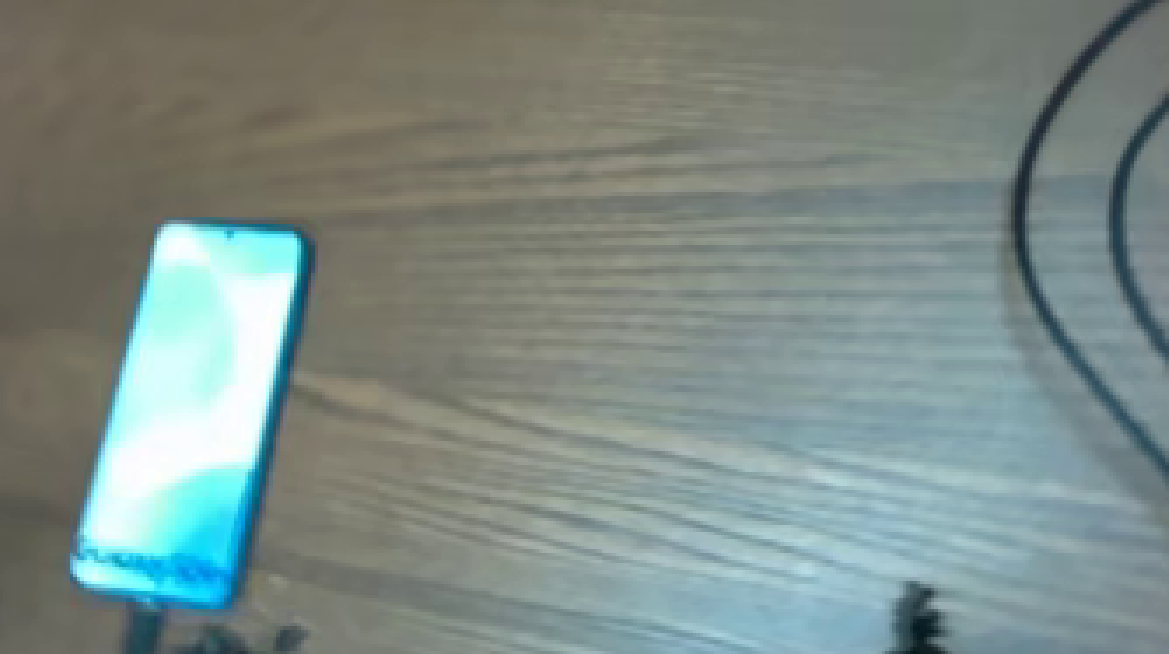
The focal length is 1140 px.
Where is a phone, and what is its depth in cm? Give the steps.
Pixel: (169, 515)
Endpoints: (148, 599), (241, 226)
Apparent size = √((241 − 148)² + (599 − 226)²) = 384 px
Physical size ≈ 16.0 cm
Distance = focal length × physical size / apparent size = 1140 × 16.0 / 384 = 47.5 cm
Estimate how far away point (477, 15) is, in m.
0.51
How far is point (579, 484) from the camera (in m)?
0.44
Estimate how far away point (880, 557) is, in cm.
40.5
